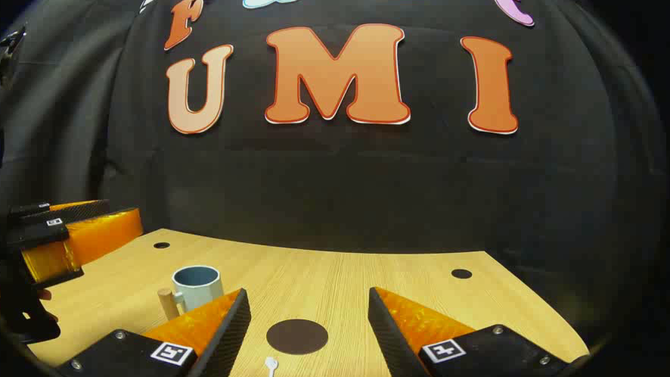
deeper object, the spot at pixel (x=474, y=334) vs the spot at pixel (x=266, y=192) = spot at pixel (x=266, y=192)
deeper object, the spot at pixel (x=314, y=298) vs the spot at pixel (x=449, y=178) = spot at pixel (x=449, y=178)
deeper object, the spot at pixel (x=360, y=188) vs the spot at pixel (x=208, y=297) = spot at pixel (x=360, y=188)
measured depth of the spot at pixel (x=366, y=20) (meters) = 0.482
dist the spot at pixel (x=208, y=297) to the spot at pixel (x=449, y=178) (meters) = 0.559
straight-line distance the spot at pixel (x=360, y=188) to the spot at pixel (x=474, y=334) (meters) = 0.539
